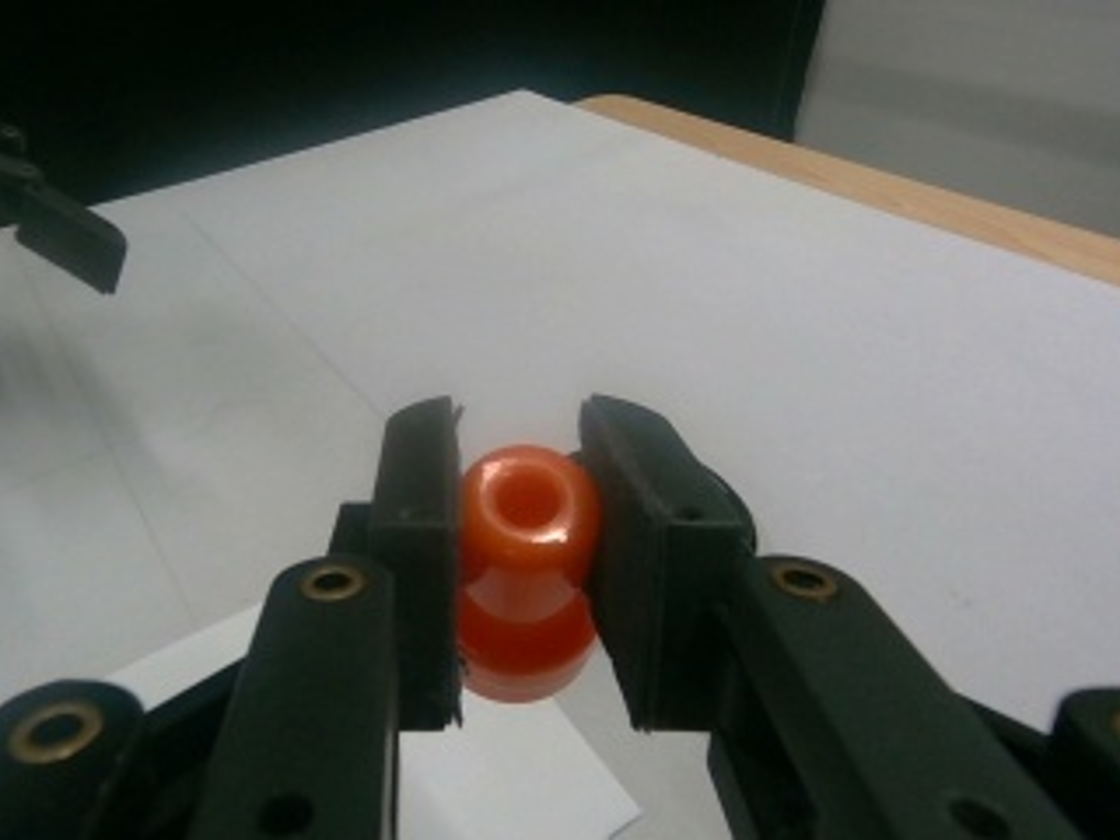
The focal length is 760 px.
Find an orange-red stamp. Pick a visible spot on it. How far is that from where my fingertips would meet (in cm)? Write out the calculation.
Where the fingertips would meet: at (513, 477), depth ≈ 11.2 cm
Orange-red stamp: at (526, 568), depth ≈ 8.9 cm
Forward = object depth - fingertip depth = 8.9 - 11.2 = -2.3 cm
Right of the fingertips ≈ 0.0 cm
Down from the fingertips ≈ 0.9 cm
Distance = √(forward² + right² + down²) = √((-2.3)² + 0.0² + 0.9²) = 2.5 cm
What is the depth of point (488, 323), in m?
0.337
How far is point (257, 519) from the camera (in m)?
0.252
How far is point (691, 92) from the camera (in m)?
1.238
